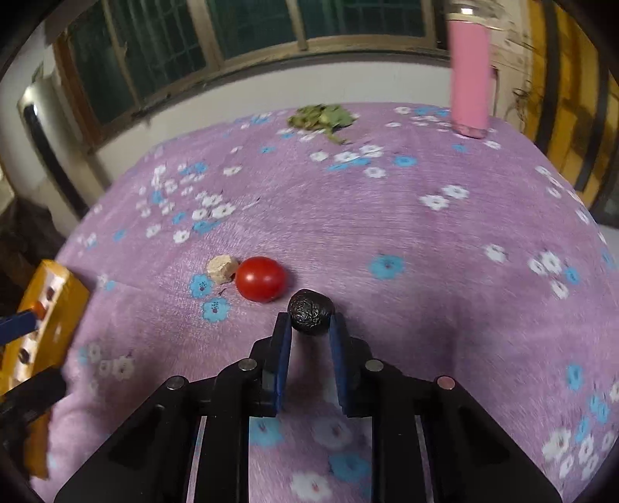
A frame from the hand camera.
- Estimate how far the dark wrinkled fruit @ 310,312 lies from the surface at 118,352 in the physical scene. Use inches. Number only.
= 6.7
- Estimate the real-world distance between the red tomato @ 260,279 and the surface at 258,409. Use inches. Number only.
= 3.3
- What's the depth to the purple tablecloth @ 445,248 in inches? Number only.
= 6.0
